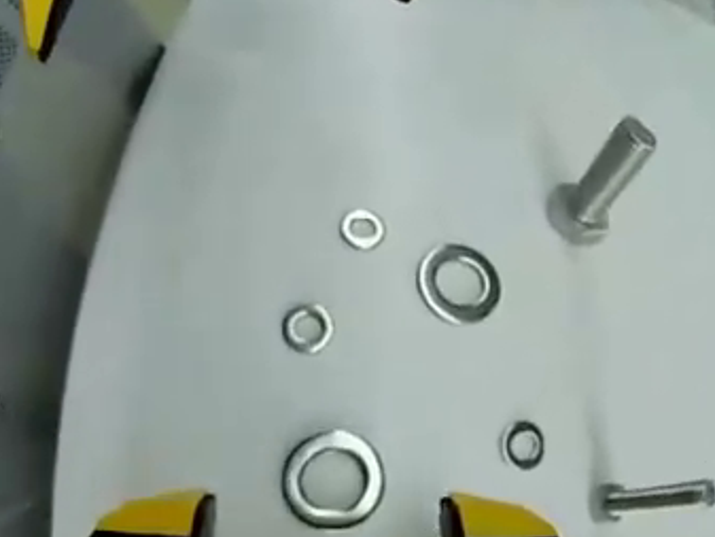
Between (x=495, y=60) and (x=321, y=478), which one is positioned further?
(x=495, y=60)

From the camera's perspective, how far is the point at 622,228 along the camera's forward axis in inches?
8.46

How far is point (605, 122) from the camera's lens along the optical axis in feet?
0.852

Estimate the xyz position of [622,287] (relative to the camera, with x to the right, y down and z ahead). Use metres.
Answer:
(0.132, 0.007, 0.196)

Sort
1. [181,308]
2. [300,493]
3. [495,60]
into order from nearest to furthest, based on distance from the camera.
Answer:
[300,493] < [181,308] < [495,60]

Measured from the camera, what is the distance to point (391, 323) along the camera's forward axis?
0.575 feet

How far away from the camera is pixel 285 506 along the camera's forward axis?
0.138 metres

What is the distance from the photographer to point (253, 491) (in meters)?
0.140

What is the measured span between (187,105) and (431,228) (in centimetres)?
15.0

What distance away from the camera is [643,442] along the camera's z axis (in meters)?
0.159

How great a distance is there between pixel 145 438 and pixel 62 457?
0.125ft

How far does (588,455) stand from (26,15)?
0.811 ft

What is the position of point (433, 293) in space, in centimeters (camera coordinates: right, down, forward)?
(3.1, 1.0, 18.3)

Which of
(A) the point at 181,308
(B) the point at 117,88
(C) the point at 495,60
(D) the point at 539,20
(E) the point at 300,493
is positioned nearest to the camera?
(E) the point at 300,493

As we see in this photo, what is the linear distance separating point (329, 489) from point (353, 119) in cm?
17.8

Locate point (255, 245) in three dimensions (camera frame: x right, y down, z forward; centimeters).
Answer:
(-4.3, -1.0, 18.7)

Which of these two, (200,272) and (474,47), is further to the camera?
(474,47)

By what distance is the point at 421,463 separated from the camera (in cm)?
15.0

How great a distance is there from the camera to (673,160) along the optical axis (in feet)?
0.837

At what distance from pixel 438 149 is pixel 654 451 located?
0.180m

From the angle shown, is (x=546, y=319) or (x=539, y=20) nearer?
(x=546, y=319)

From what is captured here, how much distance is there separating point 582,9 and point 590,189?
0.306m

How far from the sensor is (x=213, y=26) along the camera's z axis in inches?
10.76
